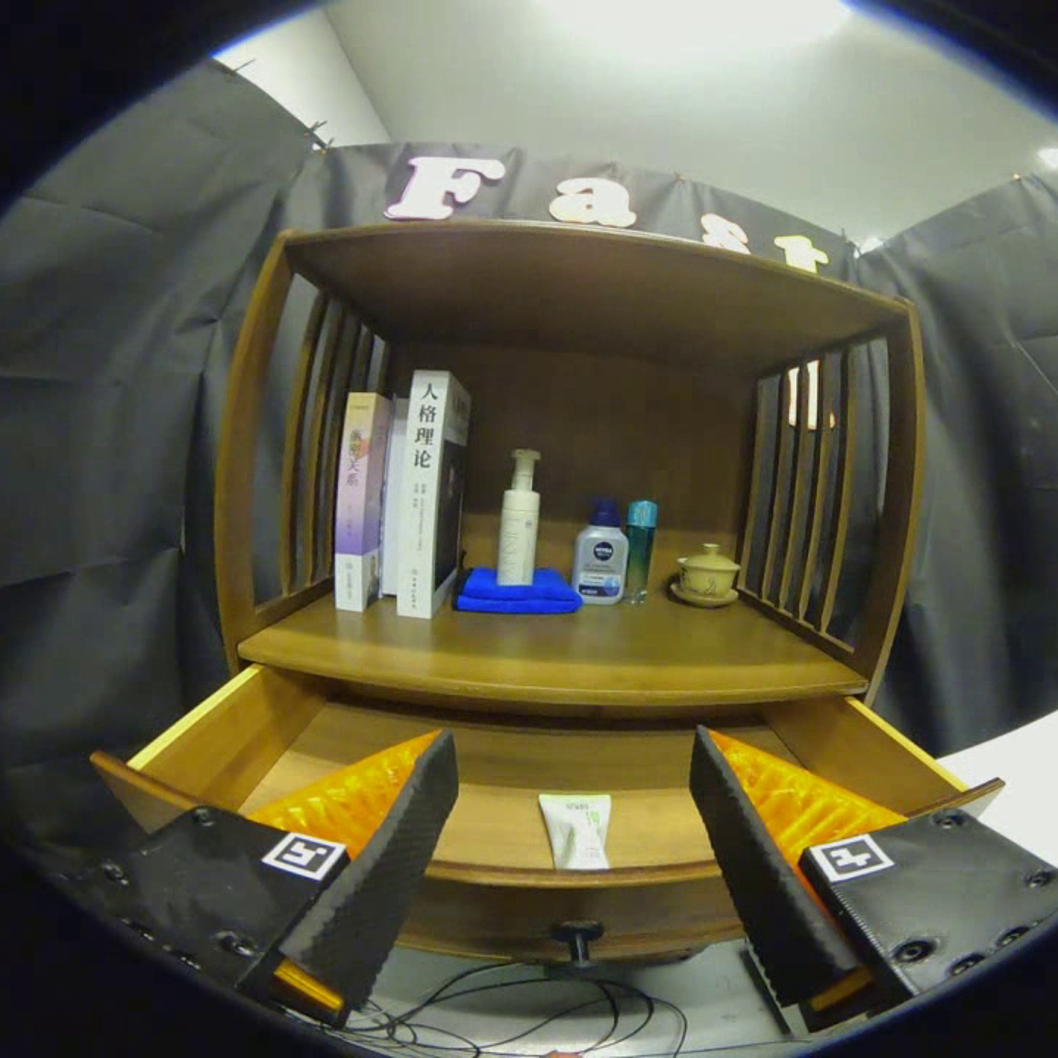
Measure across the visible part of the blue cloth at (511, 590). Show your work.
True size: about 12.3 cm
Opposite edges: (460, 589), (577, 592)
Size in the image = sqrt((577 - 460)^2 + (592 - 589)^2) = 117 px
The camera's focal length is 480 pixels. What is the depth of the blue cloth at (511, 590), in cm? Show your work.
Distance = focal length * true size / size in the image = 480 * 12.3 / 117 = 50.5 cm
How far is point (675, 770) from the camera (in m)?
0.383
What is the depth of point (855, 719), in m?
0.331
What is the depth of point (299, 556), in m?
0.438
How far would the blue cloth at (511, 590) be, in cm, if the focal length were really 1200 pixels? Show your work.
Distance = focal length * true size / size in the image = 1200 * 12.3 / 117 = 126.2 cm
